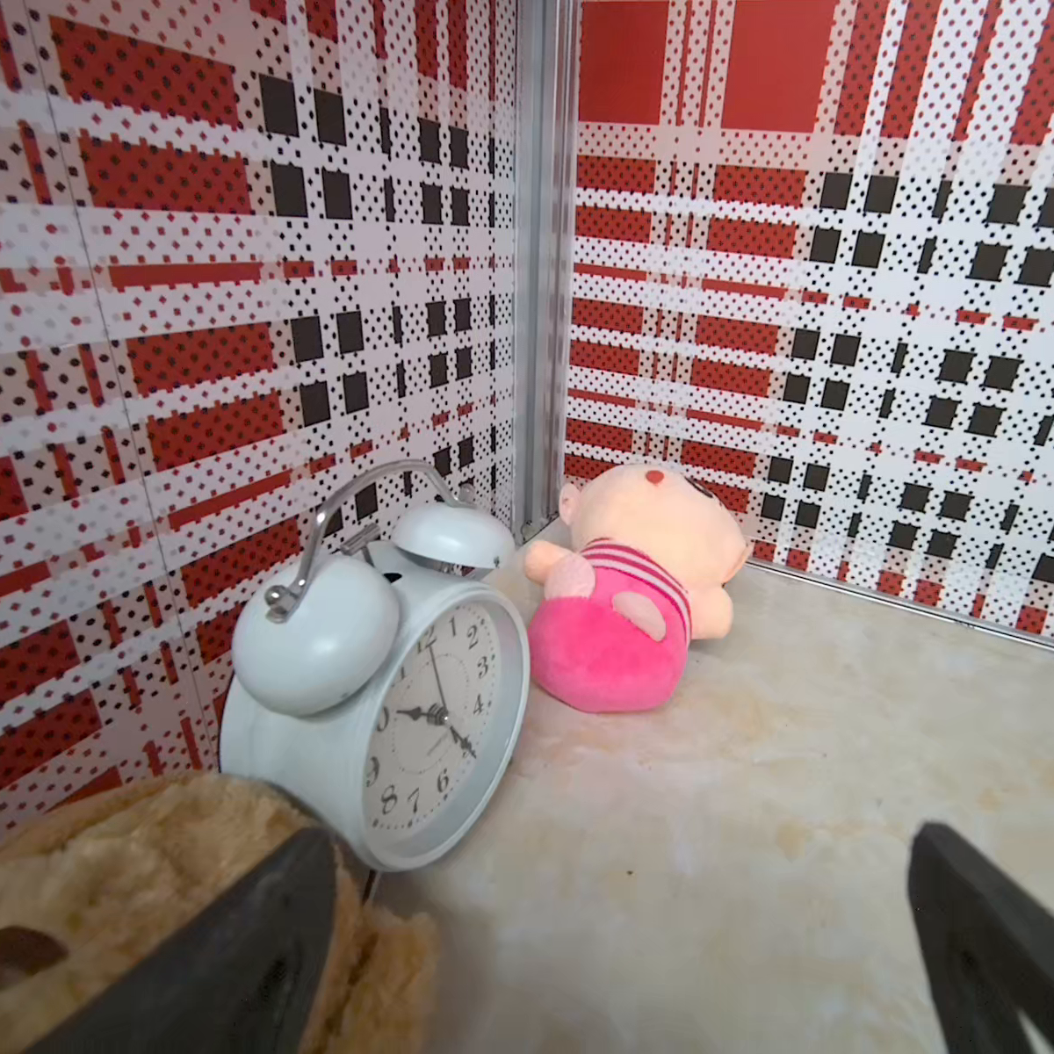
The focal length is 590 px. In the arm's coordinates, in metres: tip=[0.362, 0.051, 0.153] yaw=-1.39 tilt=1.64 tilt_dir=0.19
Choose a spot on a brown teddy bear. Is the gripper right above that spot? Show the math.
Brown teddy bear: at (119, 865)
Going straight down, the gripper lands: below the picture
Error right in the picture ~ -0.114 m
Error up in the picture ~ 0.031 m
Picture right, in the arm's axes = (cos(yaw), sin(yaw)) = (cos(-1.39), sin(-1.39)) = (0.180, -0.984)
Picture up, in the arm's axes = (-sin(yaw), cos(yaw)) = (0.984, 0.180)
Move = error right * picture right + error up * picture up = -0.114 * (0.180, -0.984) + 0.031 * (0.984, 0.180) = (0.010, 0.118) m
New position = tip + move = (0.362, 0.051) + (0.010, 0.118) = (0.372, 0.169) m
Distance to move = sqrt(0.010**2 + 0.118**2) = 0.118 m
Lined up (within 0.02 m)? 0.118 >= 0.02, so no
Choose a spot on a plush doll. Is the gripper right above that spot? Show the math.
Plush doll: at (635, 595)
Going straight down, the gripper lands: below the picture
Error right in the picture ~ 0.016 m
Error up in the picture ~ 0.197 m
Picture right, in the arm's axes = (cos(yaw), sin(yaw)) = (cos(-1.39), sin(-1.39)) = (0.180, -0.984)
Picture up, in the arm's axes = (-sin(yaw), cos(yaw)) = (0.984, 0.180)
Move = error right * picture right + error up * picture up = 0.016 * (0.180, -0.984) + 0.197 * (0.984, 0.180) = (0.197, 0.020) m
New position = tip + move = (0.362, 0.051) + (0.197, 0.020) = (0.559, 0.071) m
Distance to move = sqrt(0.197**2 + 0.020**2) = 0.198 m
Lined up (within 0.02 m)? 0.198 >= 0.02, so no
